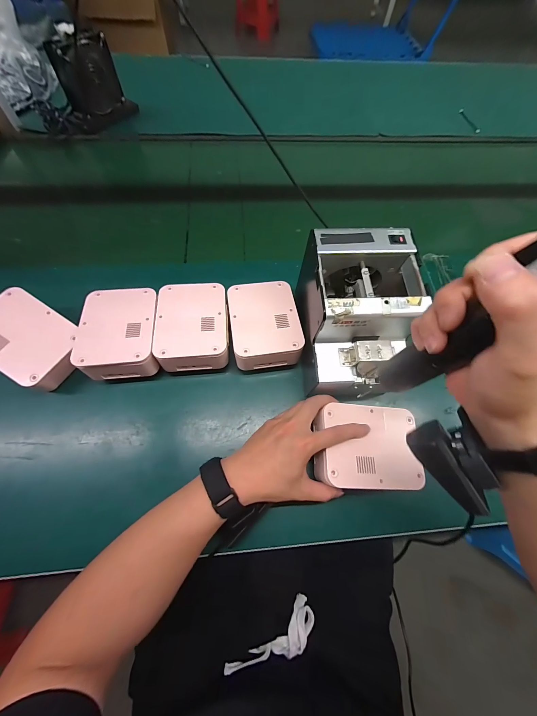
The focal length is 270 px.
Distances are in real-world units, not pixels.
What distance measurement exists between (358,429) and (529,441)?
0.16m

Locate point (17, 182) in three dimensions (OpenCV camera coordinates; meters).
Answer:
(-0.582, -0.407, 0.624)

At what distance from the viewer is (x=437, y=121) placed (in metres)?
0.75

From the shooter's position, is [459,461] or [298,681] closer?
[459,461]

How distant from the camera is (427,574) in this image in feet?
3.22

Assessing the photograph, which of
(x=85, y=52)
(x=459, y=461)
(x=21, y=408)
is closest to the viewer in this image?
(x=459, y=461)

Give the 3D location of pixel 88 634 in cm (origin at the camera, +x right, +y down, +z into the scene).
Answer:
(-15.7, 24.2, 23.5)

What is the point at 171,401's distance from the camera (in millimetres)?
404

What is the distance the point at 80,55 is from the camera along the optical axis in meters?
0.55

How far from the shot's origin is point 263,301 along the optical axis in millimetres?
402

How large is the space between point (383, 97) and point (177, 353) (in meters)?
0.89

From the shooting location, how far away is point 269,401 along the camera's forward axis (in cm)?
40.2

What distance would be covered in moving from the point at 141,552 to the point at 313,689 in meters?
0.25

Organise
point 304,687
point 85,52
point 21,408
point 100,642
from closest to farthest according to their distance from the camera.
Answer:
point 100,642 → point 304,687 → point 21,408 → point 85,52

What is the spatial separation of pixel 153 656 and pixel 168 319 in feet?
1.40

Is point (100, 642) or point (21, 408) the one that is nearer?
point (100, 642)

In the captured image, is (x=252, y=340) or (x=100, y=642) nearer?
(x=100, y=642)

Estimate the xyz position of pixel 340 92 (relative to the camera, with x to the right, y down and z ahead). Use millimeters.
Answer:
(189, -701, 711)

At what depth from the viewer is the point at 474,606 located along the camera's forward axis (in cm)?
86.8

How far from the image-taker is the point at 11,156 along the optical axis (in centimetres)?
61.6

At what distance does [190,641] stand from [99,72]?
3.462ft

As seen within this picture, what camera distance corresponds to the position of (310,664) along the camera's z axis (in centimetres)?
32.5

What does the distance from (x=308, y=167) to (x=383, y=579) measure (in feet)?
2.85
